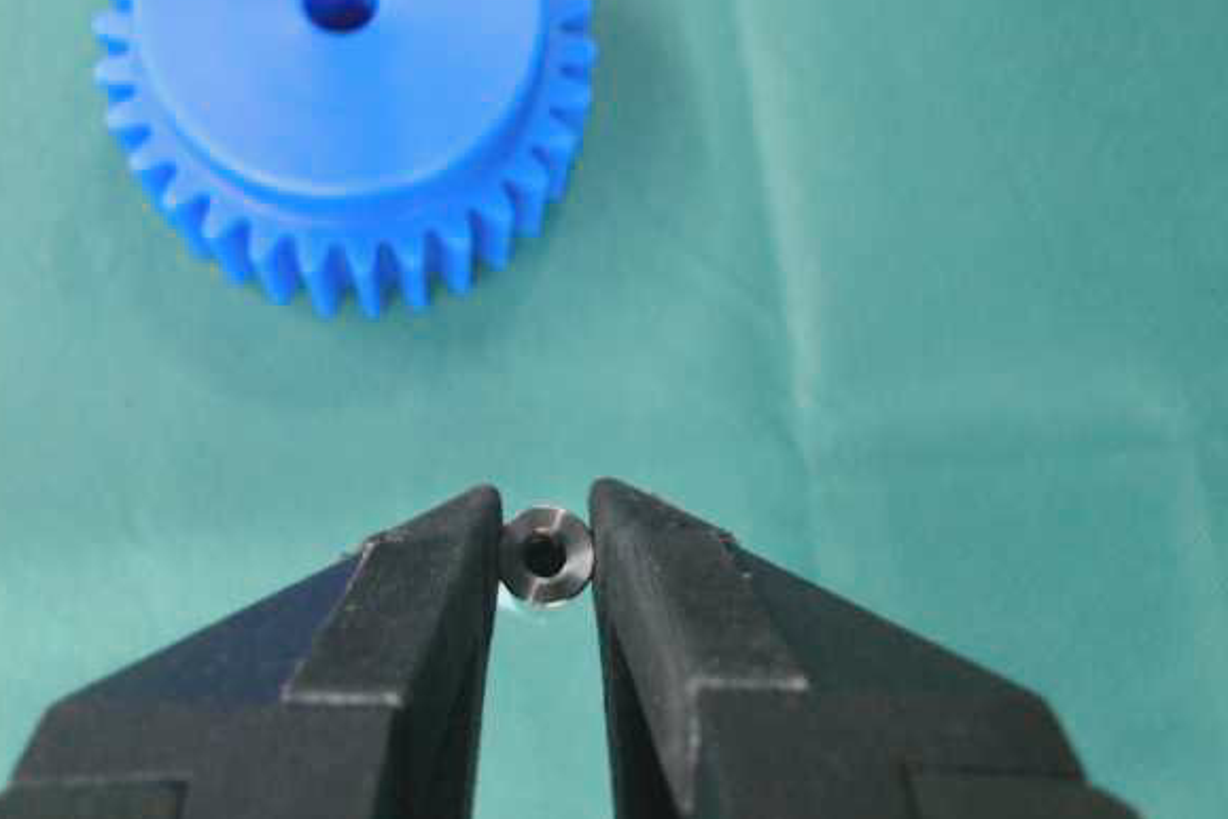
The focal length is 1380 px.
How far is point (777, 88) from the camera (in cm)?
26.9
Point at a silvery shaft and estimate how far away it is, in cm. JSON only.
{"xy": [546, 552], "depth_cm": 16.3}
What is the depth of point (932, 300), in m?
0.26
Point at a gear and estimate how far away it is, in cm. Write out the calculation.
Position in the image: (342, 92)
Edge pixels: (109, 124), (584, 124)
Size in the image = 584 - 109 = 475 px
Actual size: about 8.1 cm
Distance from the camera = focal length * actual size / size in the image = 1380 * 8.1 / 475 = 23.5 cm
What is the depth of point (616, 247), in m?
0.26
